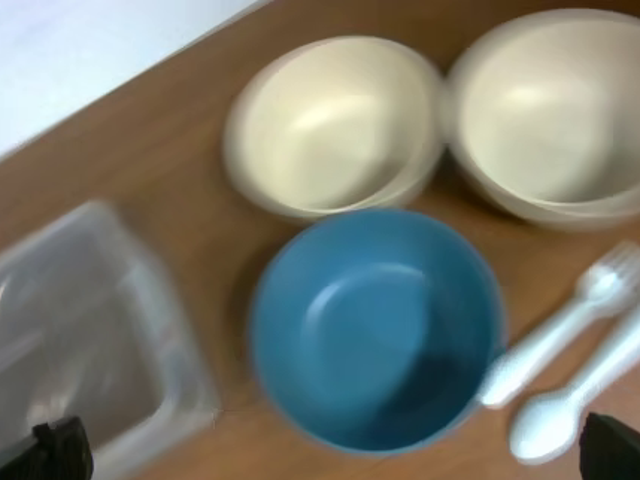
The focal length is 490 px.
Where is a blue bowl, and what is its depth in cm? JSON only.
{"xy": [378, 321], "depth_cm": 38.3}
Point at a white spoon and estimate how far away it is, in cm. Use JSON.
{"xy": [551, 415], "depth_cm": 33.0}
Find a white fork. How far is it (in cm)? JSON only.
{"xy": [619, 276], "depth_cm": 35.5}
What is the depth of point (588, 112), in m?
0.407
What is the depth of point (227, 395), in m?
0.395
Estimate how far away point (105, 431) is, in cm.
40.9
